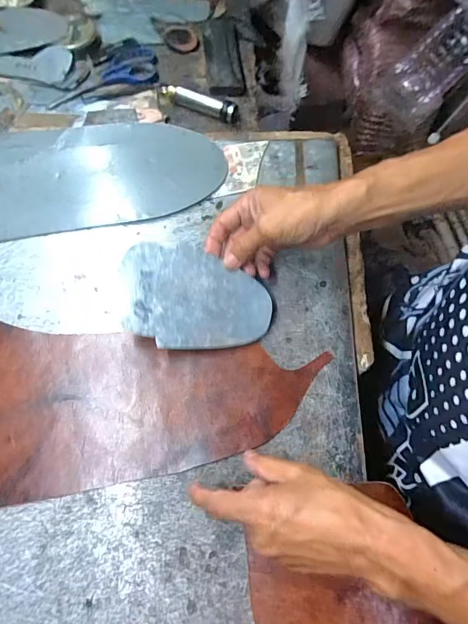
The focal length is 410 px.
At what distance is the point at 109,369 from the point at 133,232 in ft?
0.552

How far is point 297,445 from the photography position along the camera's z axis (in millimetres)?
406

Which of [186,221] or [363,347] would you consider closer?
[363,347]

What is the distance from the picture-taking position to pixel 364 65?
1.731m

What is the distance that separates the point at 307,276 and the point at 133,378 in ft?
0.725

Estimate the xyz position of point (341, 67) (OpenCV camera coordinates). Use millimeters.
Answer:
(464, -1062, 1825)

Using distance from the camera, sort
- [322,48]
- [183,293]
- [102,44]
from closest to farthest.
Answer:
[183,293]
[102,44]
[322,48]

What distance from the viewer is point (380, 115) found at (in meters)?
1.550

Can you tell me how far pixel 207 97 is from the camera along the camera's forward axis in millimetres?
574

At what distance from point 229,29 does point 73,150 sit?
1.128 feet

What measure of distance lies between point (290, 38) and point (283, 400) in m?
0.887

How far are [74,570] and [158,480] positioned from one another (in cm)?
10.2

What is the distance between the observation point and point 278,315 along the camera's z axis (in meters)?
0.455

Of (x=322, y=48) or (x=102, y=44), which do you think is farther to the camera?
(x=322, y=48)

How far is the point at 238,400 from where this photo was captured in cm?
41.8

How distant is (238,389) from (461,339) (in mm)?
206

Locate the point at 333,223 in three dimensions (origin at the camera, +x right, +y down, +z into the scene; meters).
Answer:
(0.090, -0.081, 0.384)

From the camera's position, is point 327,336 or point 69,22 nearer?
point 327,336

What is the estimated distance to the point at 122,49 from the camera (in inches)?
24.76

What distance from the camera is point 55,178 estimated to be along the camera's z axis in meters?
0.509

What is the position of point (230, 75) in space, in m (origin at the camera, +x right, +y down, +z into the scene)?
(-0.006, -0.345, 0.605)

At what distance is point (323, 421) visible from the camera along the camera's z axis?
0.415 m

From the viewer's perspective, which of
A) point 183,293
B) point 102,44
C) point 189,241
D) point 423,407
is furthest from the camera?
point 102,44
